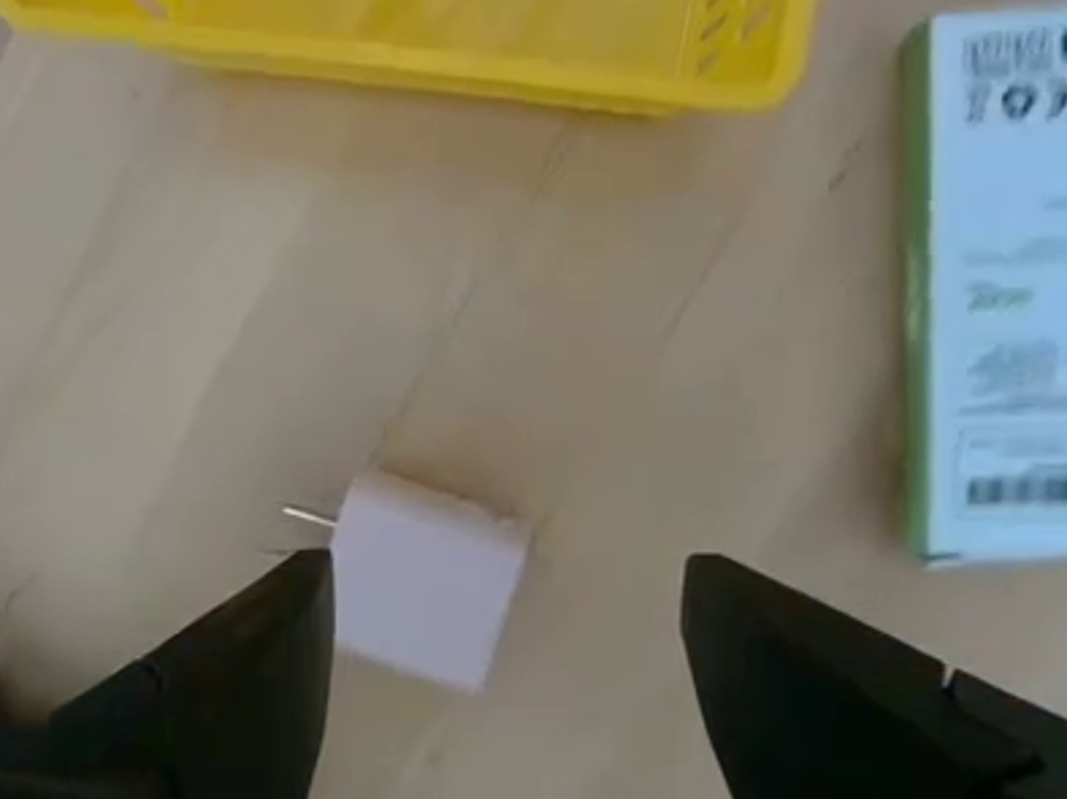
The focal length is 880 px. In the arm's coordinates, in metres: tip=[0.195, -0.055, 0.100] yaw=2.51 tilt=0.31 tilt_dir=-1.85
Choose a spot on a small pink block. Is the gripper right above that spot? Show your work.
Small pink block: pixel (431, 578)
Where the gripper would land: (495, 485)
Error right in the image ≈ -0.014 m
Error up in the image ≈ -0.019 m
Image right, in the arm's axes = (cos(yaw), sin(yaw)) = (cos(2.51), sin(2.51)) = (-0.807, 0.590)
Image up, in the arm's axes = (-sin(yaw), cos(yaw)) = (-0.590, -0.807)
Move = error right × image right + error up × image up = -0.014 × (-0.807, 0.590) + (-0.019) × (-0.590, -0.807) = (0.023, 0.007) m
New position = tip + move = (0.195, -0.055) + (0.023, 0.007) = (0.218, -0.048) m
Distance to move = √(0.023² + 0.007²) = 0.024 m
Lined up (within 0.02 m)? 0.024 ≥ 0.02, so no
